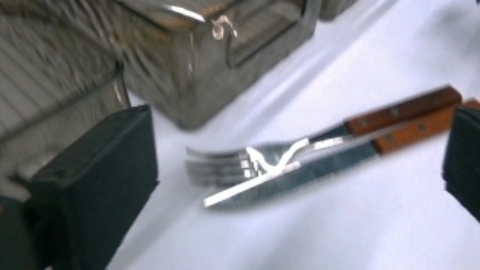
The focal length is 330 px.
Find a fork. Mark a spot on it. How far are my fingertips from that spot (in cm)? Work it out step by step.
Where the fingertips would meet: at (298, 120), depth ≈ 11.4 cm
Fork: at (219, 170), depth ≈ 19.2 cm
Ahead = object depth - fingertip depth = 19.2 - 11.4 = 7.8 cm
Right of the fingertips ≈ -3.9 cm
Down from the fingertips ≈ 3.4 cm
Distance = sqrt(ahead^2 + right^2 + down^2) = sqrt(7.8^2 + (-3.9)^2 + 3.4^2) = 9.4 cm
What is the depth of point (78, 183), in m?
0.060
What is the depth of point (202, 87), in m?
0.188
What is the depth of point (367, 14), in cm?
32.4
